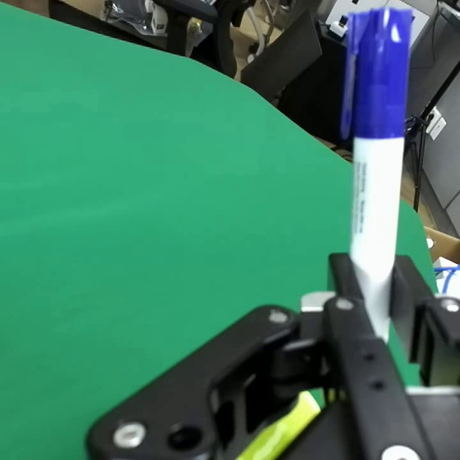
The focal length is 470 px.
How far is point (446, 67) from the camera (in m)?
2.976
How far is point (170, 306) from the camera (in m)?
0.373
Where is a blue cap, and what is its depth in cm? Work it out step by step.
Position in the image: (375, 87)
Edges: (345, 71), (408, 76)
Size in pixels = √((408 - 345)² + (76 - 71)²) = 63 px
Actual size ≈ 1.9 cm
Depth = focal length · actual size / size in pixels = 470 · 1.9 / 63 = 14.2 cm
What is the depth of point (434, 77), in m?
3.066
